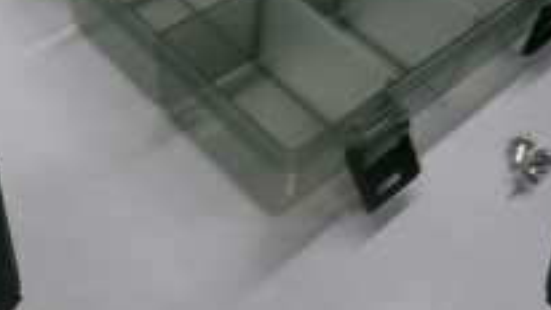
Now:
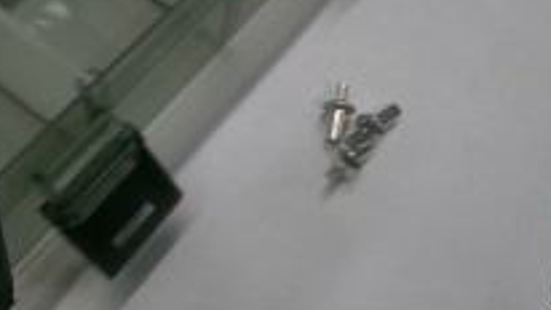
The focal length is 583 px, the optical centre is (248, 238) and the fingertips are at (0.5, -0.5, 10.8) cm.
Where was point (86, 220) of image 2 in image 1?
[369, 167]
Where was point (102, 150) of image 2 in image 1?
[388, 125]
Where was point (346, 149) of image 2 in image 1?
[527, 168]
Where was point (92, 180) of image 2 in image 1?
[378, 141]
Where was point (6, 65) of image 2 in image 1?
[316, 77]
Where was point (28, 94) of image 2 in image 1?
[315, 104]
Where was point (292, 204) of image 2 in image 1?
[486, 199]
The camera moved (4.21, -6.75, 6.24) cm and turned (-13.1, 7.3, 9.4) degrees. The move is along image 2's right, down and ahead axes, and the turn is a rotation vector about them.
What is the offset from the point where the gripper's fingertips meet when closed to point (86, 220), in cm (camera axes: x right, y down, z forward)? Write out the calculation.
Same point in image 1: (369, 167)
Lens distortion: small
With the camera's turn undone = (369, 167) rotated by (13.1, -7.3, -9.4) degrees = (273, 14)
Parallax in y = 14 - 220 = -206 px
Pixels from centre = 14 - 238 = -224 px
Depth = (focal length * move down - pixels from centre * move ahead) / parallax = (583 * (-6.75) - (-224) * 6.24) / (-206) = (-3935.25 - (-1397.76)) / (-206) = -2537.49 / (-206) = 12.3 cm
Right of the camera = (x - centre x) * depth / focal length = (86 - 248) * 12.3 / 583 = -3.4 cm
Down from the camera = (y - centre y) * depth / focal length = (220 - 238) * 12.3 / 583 = -0.4 cm
From the fingertips = (right, down, depth) - fingertips = (-3.4, -0.4, 12.3) - (0.5, -0.5, 10.8) = (-3.9, 0.1, 1.5) cm
Between the fingers? maybe
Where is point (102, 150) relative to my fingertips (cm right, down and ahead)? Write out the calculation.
Same point in image 1: (388, 125)
Lens distortion: small
With the camera's turn undone = (388, 125) rotated by (13.1, -7.3, -9.4) degrees = (287, -35)
Parallax in x = 287 - 102 = 185 px
Pixels from centre = 287 - 248 = 39 px
Depth = (focal length * move right - pixels from centre * move ahead) / parallax = (583 * 4.21 - 39 * 6.24) / 185 = (2454.43 - 243.36) / 185 = 2211.07 / 185 = 12.0 cm
Right of the camera = (x - centre x) * depth / focal length = (102 - 248) * 12.0 / 583 = -3.0 cm
Down from the camera = (y - centre y) * depth / focal length = (150 - 238) * 12.0 / 583 = -1.8 cm
From the fingertips = (right, down, depth) - fingertips = (-3.0, -1.8, 12.0) - (0.5, -0.5, 10.8) = (-3.5, -1.3, 1.2) cm
Between the fingers? maybe
